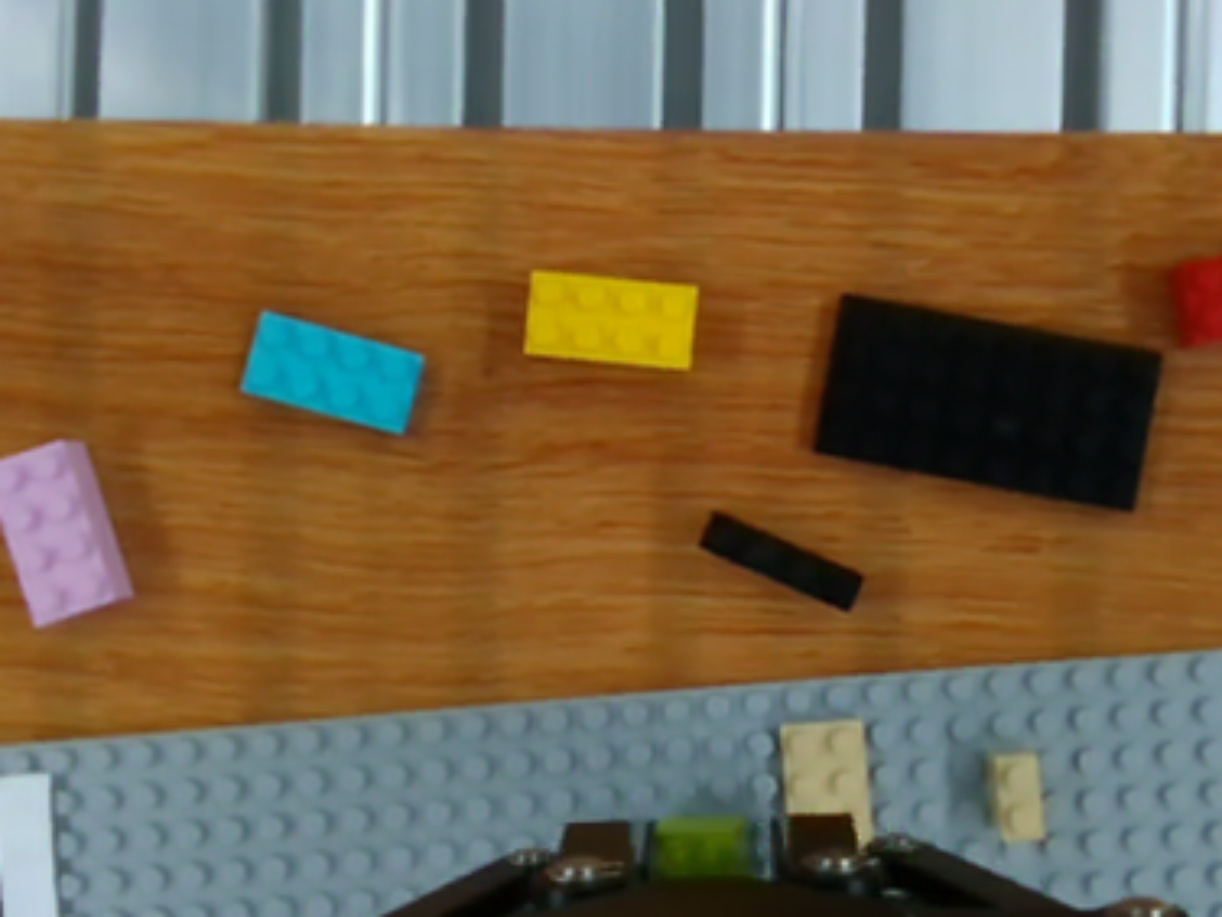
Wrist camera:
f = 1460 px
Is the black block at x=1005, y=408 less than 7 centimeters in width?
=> Yes
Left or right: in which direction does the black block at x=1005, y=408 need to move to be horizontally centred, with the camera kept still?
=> Left
